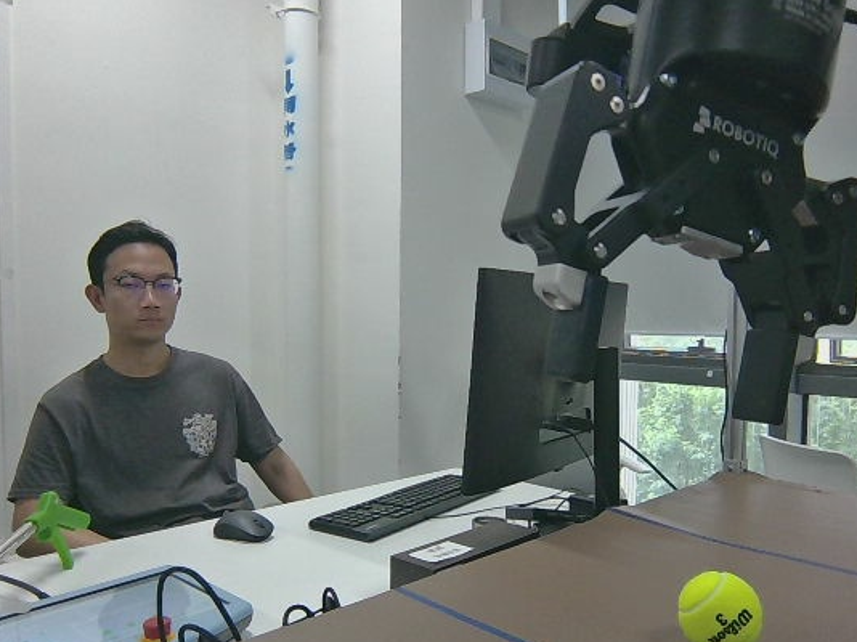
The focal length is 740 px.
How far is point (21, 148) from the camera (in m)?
2.052
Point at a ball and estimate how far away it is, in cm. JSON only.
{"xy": [719, 605], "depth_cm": 61.6}
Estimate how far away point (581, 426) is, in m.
1.253
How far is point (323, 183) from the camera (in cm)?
257.0
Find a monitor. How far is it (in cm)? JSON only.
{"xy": [538, 421], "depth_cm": 115.4}
